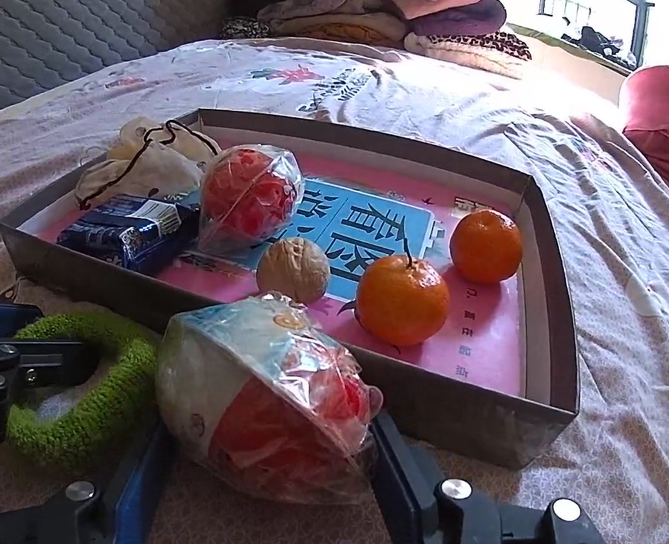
Question: distance camera the spot at pixel (x=537, y=232)
(in cm) A rough figure will do. Just the number.
Answer: 23

Question: Give me the range from the camera to the spot at pixel (x=26, y=213). (in cm) A rough figure will do. Just the number.
Answer: 19

Question: Which is closer to the camera if you compare the spot at pixel (x=195, y=165) and the spot at pixel (x=225, y=536)?
Answer: spot at pixel (x=225, y=536)

Question: need distance the spot at pixel (x=397, y=198) to the spot at pixel (x=485, y=317)
(in cm) A rough figure will do. Just the number.
Answer: 12

